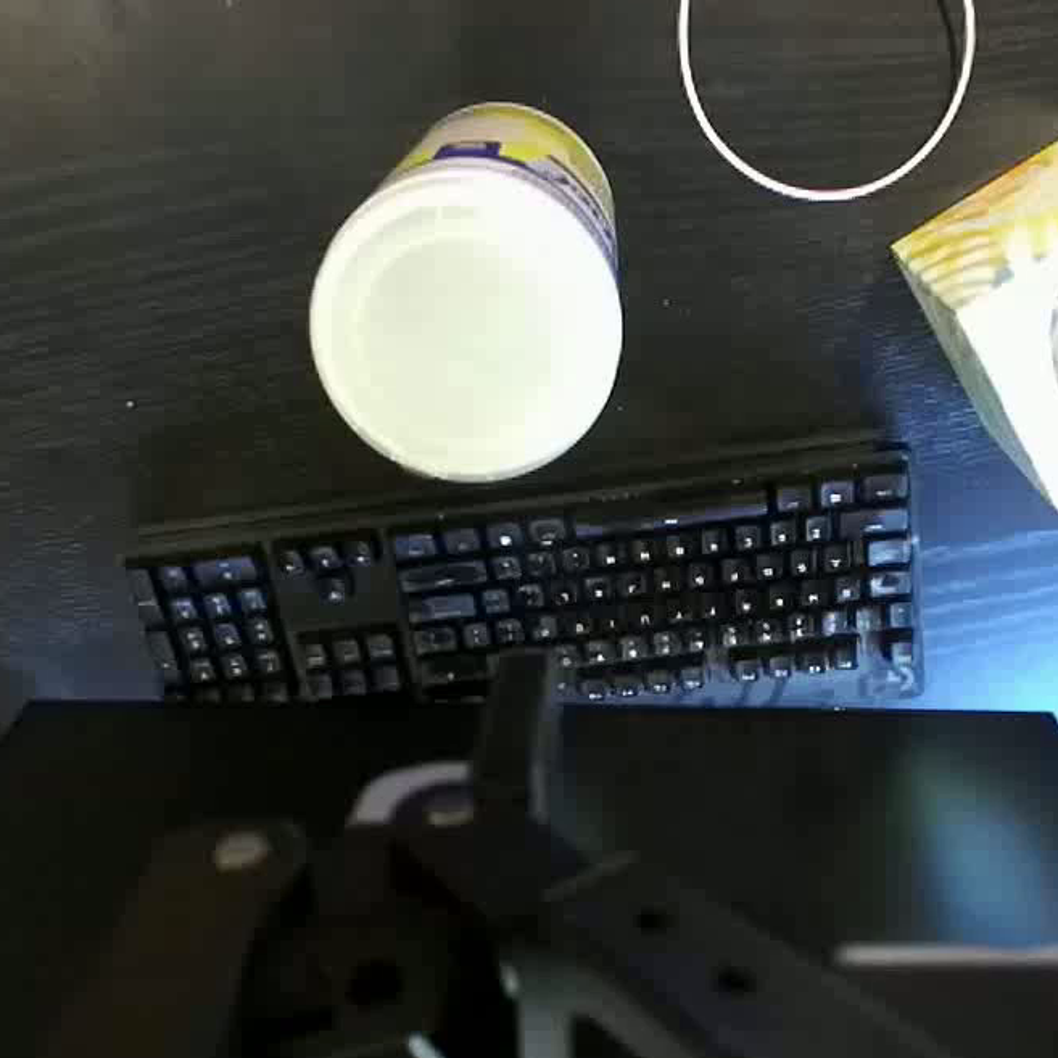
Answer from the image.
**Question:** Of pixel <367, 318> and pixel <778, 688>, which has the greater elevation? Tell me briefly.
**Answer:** The one that's higher is pixel <367, 318>.

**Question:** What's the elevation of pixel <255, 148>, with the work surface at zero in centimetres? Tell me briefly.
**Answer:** Relative to the work surface, the height of pixel <255, 148> is 0.0 centimeters.

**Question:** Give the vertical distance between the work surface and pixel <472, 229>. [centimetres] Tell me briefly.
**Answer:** Pixel <472, 229> is 20.5 centimeters above the work surface.

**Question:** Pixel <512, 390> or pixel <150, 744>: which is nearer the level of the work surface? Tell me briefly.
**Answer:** The one that's lower is pixel <150, 744>.

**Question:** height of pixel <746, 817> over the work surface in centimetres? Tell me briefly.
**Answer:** Relative to the work surface, the height of pixel <746, 817> is 17.4 centimeters.

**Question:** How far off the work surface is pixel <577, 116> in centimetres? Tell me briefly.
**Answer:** Measured up from the work surface, pixel <577, 116> is at 0.0 centimeters.

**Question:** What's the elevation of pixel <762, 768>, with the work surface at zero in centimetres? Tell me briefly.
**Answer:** Pixel <762, 768> is 13.7 centimeters above the work surface.

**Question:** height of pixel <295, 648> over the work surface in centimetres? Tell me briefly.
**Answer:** Relative to the work surface, the height of pixel <295, 648> is 4.0 centimeters.

